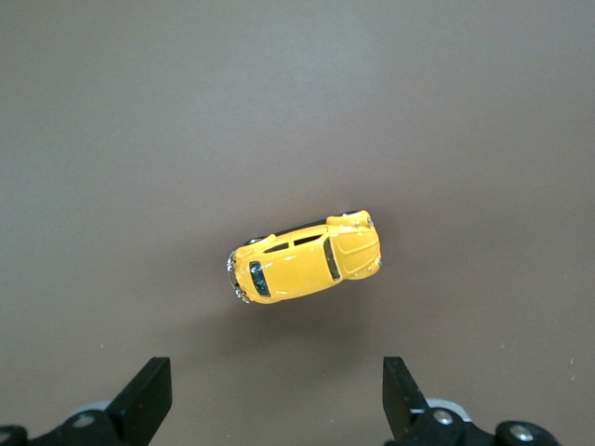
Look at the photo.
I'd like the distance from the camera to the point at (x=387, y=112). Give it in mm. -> Around 254 mm.
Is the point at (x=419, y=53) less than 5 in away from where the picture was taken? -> Nope.
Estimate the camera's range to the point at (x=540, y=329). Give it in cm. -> About 28.7 cm.
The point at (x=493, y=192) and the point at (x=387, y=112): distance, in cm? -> The distance is about 10.0 cm.
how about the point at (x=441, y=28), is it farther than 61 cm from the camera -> Nope.
